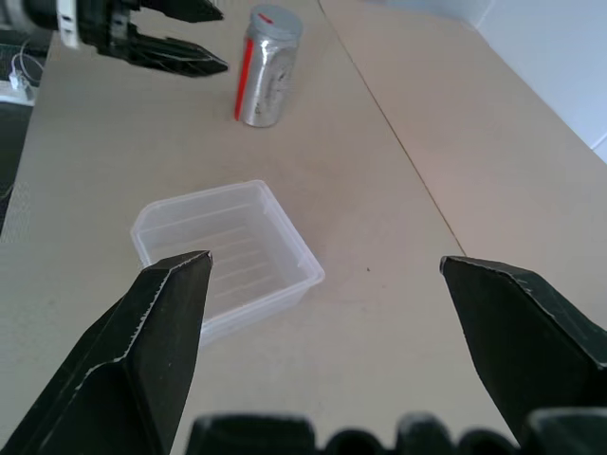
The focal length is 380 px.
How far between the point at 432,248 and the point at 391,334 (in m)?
0.114

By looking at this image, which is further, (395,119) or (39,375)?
(395,119)

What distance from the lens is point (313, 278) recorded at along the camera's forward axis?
0.274 meters

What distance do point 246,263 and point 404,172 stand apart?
0.774ft

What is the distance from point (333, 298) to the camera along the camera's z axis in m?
0.308

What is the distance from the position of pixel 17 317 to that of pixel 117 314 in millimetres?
234

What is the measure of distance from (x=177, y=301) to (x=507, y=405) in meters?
0.071

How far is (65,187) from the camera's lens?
29.9 centimetres

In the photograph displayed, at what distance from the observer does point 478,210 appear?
0.437m

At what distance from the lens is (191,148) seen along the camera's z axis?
0.365m

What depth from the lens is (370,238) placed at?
1.184 feet

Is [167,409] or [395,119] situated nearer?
[167,409]

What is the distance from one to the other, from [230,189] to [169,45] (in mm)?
126

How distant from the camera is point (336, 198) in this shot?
38.1cm

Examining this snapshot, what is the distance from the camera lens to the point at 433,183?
1.461ft

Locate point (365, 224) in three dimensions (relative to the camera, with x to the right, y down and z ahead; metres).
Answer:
(0.063, -0.005, 0.370)

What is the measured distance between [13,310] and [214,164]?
19.7 centimetres

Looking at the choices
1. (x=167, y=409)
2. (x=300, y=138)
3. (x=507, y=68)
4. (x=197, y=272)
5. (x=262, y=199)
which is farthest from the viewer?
(x=507, y=68)

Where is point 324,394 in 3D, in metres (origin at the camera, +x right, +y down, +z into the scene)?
(0.016, 0.115, 0.259)

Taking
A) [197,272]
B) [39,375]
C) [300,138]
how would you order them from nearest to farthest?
[197,272]
[39,375]
[300,138]

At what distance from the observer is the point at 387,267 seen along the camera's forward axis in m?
0.344

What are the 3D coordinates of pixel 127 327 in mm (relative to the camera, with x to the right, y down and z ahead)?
(-29, 16, 62)

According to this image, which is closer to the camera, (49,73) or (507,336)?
(507,336)
